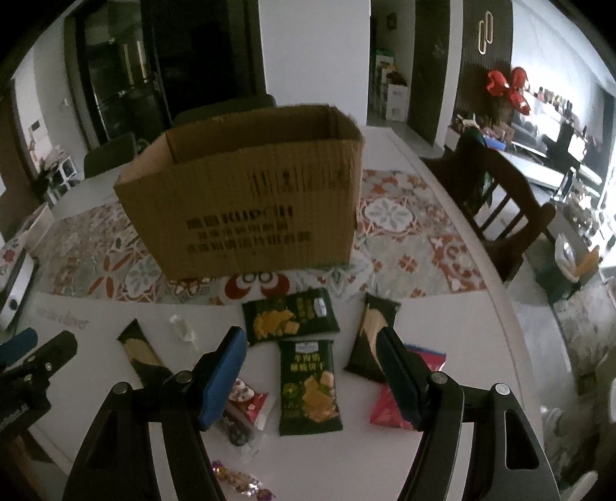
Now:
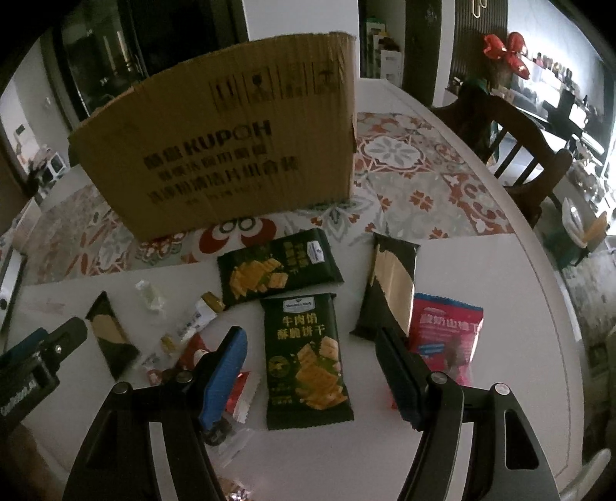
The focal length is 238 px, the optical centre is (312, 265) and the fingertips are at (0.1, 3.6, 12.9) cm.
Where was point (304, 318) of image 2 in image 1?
[310, 357]
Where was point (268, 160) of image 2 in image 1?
[288, 233]
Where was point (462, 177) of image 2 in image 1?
[446, 239]
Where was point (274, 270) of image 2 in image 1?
[288, 319]
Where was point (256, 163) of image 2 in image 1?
[279, 235]
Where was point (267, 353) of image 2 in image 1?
[282, 381]
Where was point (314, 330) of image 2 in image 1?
[317, 366]
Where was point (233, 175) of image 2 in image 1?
[258, 241]
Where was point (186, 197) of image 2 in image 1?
[217, 253]
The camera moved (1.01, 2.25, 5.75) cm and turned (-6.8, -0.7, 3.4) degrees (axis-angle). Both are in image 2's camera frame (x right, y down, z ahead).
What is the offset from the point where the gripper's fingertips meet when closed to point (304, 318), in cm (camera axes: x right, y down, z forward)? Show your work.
Match in image 1: (310, 357)
Lens distortion: too large to triangulate
Depth by eye ≈ 14.6 cm
Right of the camera = (x − centre x) × depth / focal length = (304 − 312) × 14.6 / 238 = -0.5 cm
Down from the camera = (y − centre y) × depth / focal length = (318 − 265) × 14.6 / 238 = 3.3 cm
From the fingertips = (right, down, depth) − fingertips = (-0.5, 3.3, 14.6) − (0.1, 3.6, 12.9) = (-0.6, -0.3, 1.7) cm
Between the fingers? no
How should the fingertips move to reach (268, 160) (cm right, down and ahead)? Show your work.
Match in image 1: (288, 233)
Lens distortion: too large to triangulate
Depth by eye ≈ 16.2 cm
Right of the camera ≈ -3.2 cm
Down from the camera ≈ -7.8 cm
From the fingertips = (right, down, depth) − fingertips = (-3.2, -7.8, 16.2) − (0.1, 3.6, 12.9) = (-3.3, -11.4, 3.3) cm
Between the fingers? no
